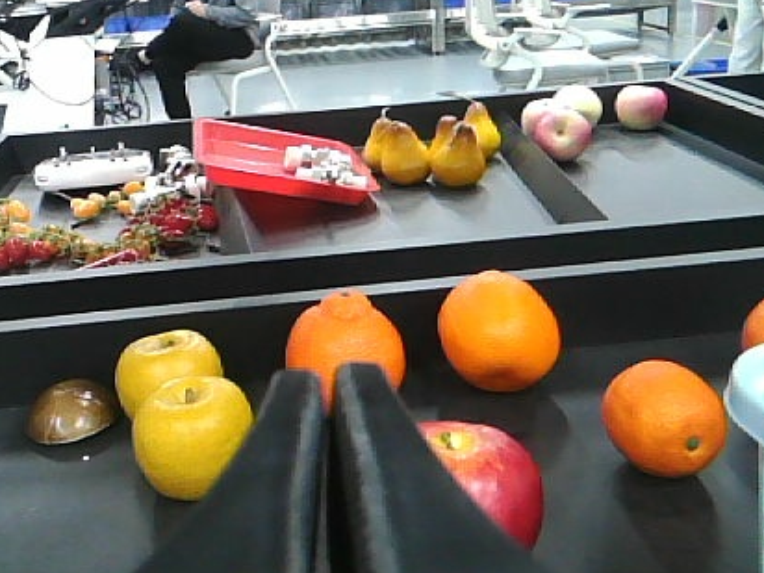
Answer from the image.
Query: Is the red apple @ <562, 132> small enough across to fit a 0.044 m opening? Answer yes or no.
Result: no
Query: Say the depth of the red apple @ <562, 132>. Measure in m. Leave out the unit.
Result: 1.34
